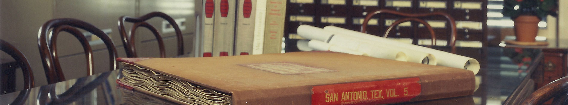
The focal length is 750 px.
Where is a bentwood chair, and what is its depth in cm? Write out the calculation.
Position in the image: (415, 19)
Opposite edges: (366, 16), (456, 31)
Size in the image = sqrt((456 - 366)^2 + (31 - 16)^2) = 91 px
Actual size ≈ 42.6 cm
Depth = focal length * actual size / size in the image = 750 * 42.6 / 91 = 351.1 cm
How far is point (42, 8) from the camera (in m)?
4.265
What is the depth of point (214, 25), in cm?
286.5
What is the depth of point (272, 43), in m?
2.794
